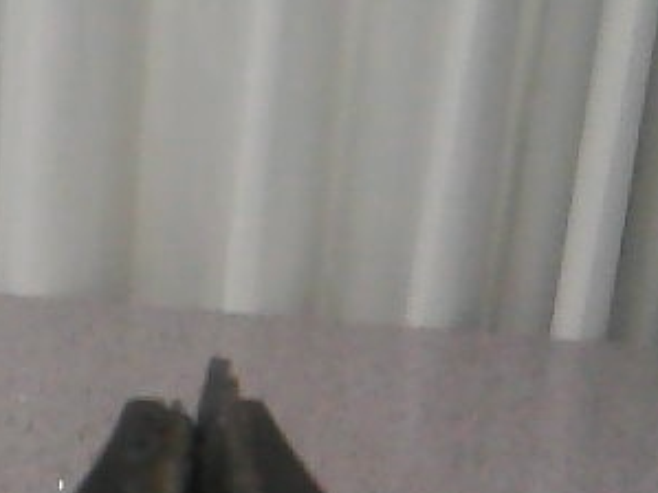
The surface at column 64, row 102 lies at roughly 746 mm from the camera.
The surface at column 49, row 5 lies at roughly 723 mm from the camera.
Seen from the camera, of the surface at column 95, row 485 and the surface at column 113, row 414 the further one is the surface at column 113, row 414.
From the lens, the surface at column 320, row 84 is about 768 mm away.
